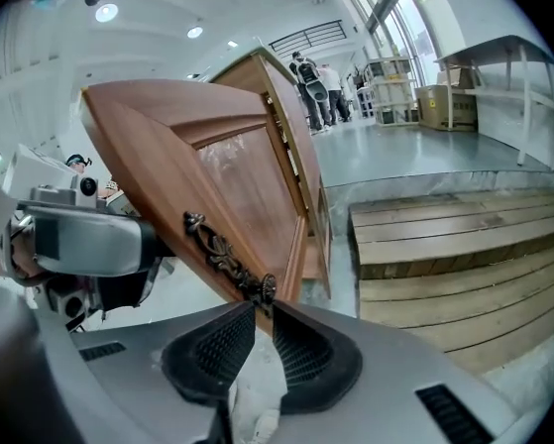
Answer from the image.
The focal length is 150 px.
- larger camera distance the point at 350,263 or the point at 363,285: The point at 350,263.
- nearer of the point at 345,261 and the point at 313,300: The point at 313,300.
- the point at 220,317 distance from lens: 71mm.
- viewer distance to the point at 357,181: 645mm.
